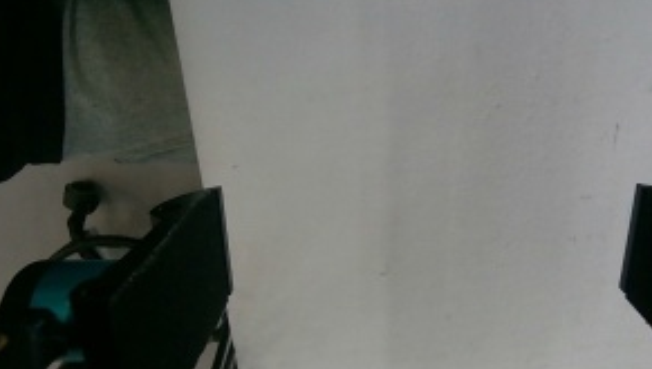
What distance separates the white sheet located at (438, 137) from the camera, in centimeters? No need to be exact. 27 cm
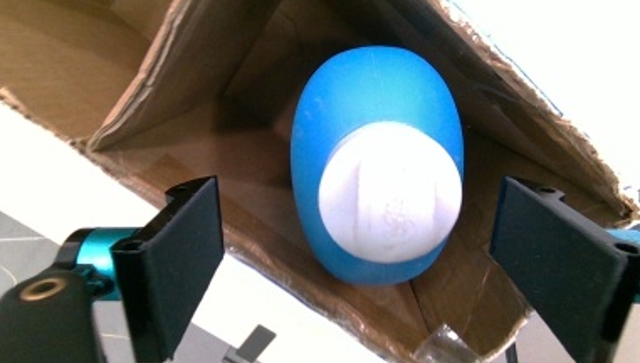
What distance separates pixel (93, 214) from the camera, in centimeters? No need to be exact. 32 cm
